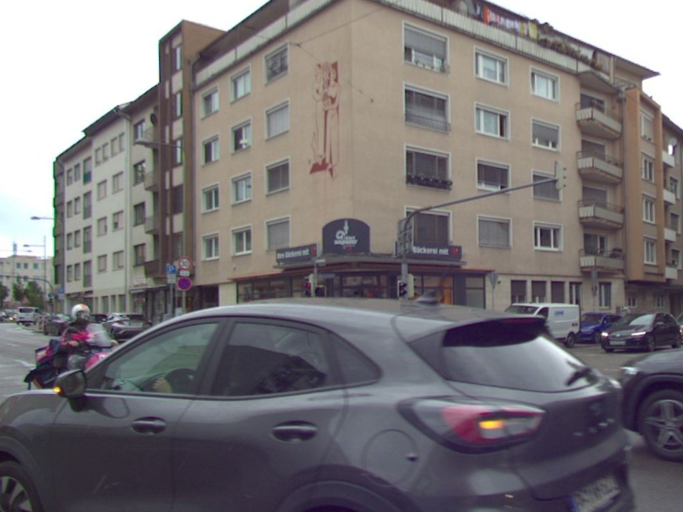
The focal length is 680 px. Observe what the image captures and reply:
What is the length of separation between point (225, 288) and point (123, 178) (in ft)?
63.0

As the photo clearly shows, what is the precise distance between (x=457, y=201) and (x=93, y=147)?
37019mm

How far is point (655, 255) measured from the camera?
43.8m

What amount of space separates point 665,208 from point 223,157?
99.1 feet

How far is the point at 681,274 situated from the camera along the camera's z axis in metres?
50.2

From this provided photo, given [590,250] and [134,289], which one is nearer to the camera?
[590,250]

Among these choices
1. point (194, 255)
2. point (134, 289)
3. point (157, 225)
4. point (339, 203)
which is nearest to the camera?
point (339, 203)

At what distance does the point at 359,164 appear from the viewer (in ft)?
99.2

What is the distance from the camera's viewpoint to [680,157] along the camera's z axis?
52363 millimetres

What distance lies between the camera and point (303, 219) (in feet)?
108

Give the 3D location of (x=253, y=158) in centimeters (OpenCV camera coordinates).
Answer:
(-447, -493, 3741)

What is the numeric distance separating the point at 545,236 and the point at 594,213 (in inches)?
237

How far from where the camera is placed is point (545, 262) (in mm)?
37003

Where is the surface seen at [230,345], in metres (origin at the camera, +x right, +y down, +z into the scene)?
(-6.01, 4.85, 39.29)

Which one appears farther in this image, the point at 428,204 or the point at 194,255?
the point at 194,255

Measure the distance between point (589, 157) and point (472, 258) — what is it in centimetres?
1304

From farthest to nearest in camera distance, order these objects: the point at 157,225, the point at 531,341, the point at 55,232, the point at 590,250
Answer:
the point at 55,232 → the point at 157,225 → the point at 590,250 → the point at 531,341

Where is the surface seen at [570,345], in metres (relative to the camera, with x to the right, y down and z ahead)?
(10.42, 3.96, 29.88)

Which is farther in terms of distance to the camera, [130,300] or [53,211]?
[53,211]

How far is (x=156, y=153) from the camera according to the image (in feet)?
156

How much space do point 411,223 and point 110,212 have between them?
33.2 meters

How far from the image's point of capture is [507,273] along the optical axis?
1371 inches

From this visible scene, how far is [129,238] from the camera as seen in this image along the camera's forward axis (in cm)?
5372
